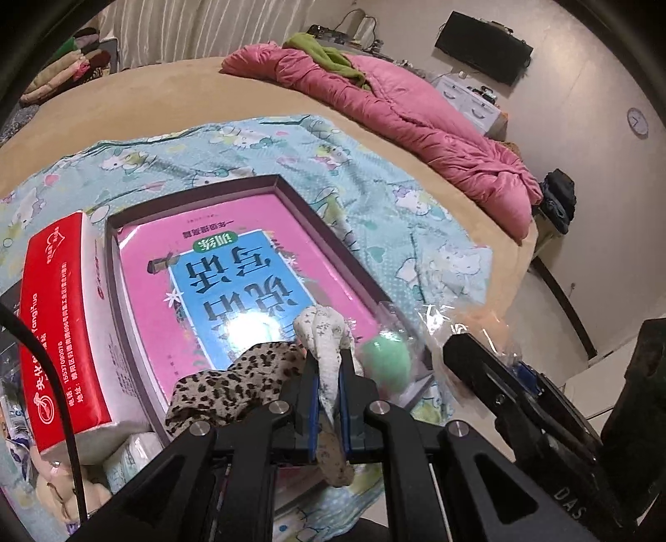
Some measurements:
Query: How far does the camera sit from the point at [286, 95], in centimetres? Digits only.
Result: 64.0
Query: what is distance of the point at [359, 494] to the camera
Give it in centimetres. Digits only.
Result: 16.4
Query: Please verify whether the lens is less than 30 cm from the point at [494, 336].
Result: yep
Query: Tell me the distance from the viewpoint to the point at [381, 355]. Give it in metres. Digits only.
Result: 0.197
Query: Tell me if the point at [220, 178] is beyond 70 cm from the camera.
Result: nope
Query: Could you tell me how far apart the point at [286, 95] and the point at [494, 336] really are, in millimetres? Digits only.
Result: 871
